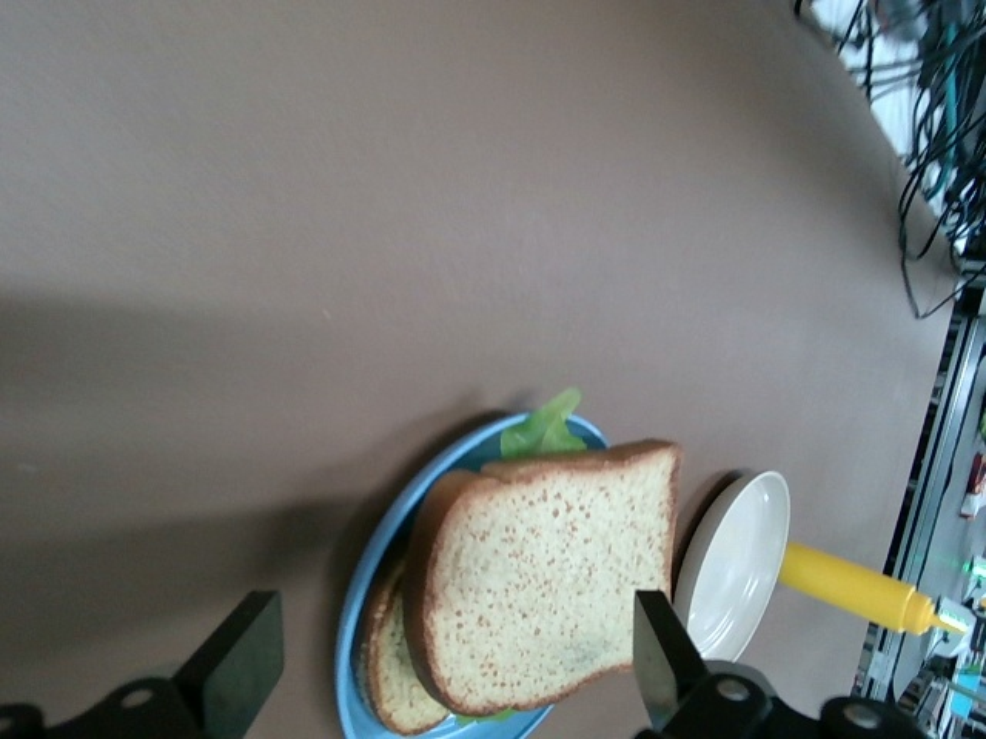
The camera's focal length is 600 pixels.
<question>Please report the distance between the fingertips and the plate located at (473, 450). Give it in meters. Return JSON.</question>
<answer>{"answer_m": 0.109}</answer>
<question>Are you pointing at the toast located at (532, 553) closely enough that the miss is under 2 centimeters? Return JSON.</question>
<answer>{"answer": false}</answer>
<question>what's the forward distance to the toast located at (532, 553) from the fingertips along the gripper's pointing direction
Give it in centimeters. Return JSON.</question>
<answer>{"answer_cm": 8.6}</answer>
